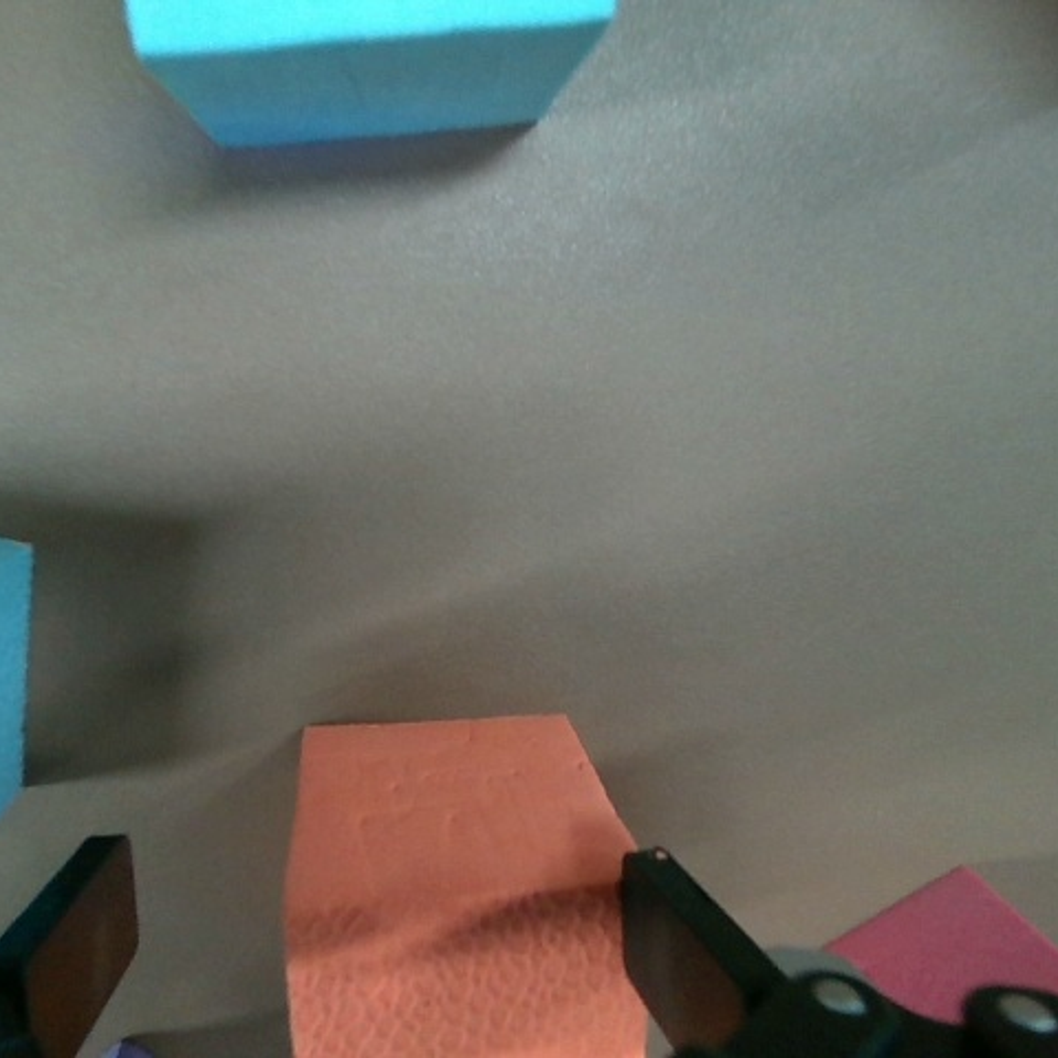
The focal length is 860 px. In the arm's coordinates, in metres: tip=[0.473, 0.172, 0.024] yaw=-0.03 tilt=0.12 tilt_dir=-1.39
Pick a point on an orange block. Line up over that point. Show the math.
Orange block: at (448, 871)
Spot straight below the gripper: (385, 843)
Offset right in the picture ≈ 0.012 m
Offset up in the picture ≈ 0.009 m, ignoring height (the point only appears below the landing spot because of the viewpoint)
Picture right, in the arm's axes = (cos(yaw), sin(yaw)) = (cos(-0.03), sin(-0.03)) = (1.000, -0.030)
Picture up, in the arm's axes = (-sin(yaw), cos(yaw)) = (0.030, 1.000)
Move = offset right · picture right + offset up · picture up = 0.012 · (1.000, -0.030) + 0.009 · (0.030, 1.000) = (0.012, 0.009) m
Target = tip + move = (0.473, 0.172) + (0.012, 0.009) = (0.485, 0.181) m
Distance to move = √(0.012² + 0.009²) = 0.015 m
Lined up before moving (within 0.02 m)? 0.015 < 0.02, so yes
